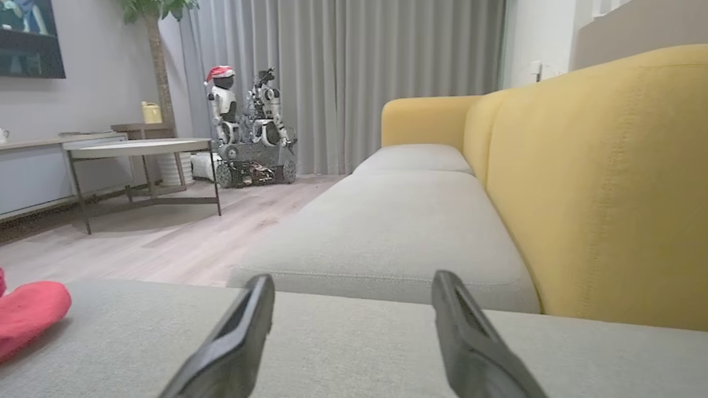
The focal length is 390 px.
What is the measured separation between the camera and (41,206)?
2.17m

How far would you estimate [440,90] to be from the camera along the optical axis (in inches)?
145.45

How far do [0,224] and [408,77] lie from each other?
323.5cm

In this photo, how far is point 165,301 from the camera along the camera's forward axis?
0.48 meters

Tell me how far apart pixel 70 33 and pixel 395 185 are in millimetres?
2820

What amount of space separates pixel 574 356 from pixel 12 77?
3148 mm

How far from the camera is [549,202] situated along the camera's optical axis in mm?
684

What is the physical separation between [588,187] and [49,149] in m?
2.68

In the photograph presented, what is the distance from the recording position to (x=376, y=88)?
149.61 inches

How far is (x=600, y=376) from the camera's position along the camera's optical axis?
1.036 feet

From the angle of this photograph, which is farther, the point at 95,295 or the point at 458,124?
the point at 458,124

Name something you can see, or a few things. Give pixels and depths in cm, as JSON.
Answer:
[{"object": "curtain", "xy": [347, 47], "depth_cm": 377.3}]

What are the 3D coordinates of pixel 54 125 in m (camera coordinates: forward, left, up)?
(2.644, 2.005, 0.491)

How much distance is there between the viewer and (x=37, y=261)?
5.609 ft

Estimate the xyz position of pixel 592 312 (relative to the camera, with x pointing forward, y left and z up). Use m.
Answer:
(0.547, -0.341, -0.161)

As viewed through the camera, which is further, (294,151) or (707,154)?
(294,151)

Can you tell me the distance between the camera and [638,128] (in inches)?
19.58

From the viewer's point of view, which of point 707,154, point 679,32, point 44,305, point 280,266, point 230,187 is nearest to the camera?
point 44,305
